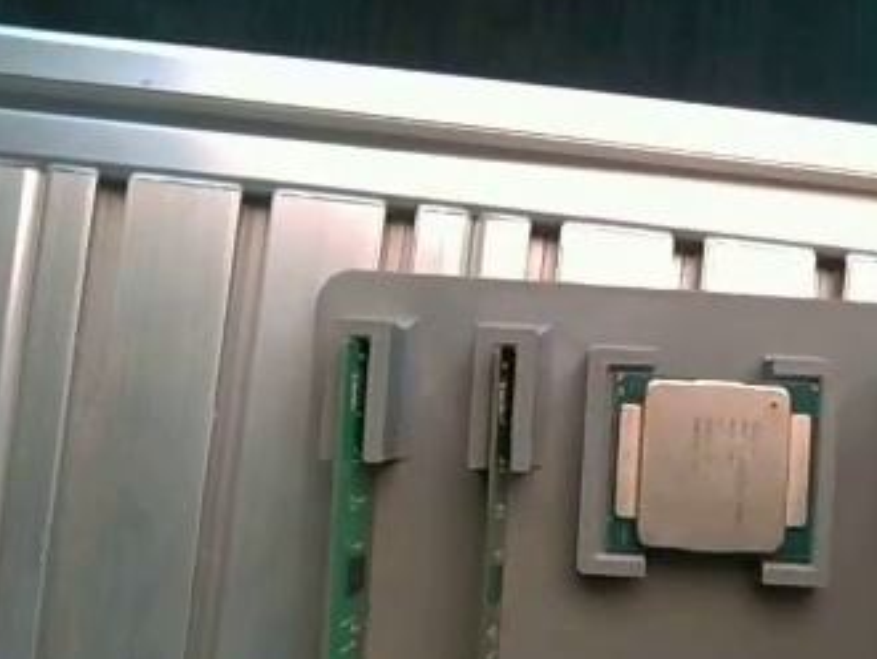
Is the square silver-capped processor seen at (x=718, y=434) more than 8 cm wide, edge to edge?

no

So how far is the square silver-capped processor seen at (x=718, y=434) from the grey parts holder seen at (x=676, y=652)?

6.0 cm

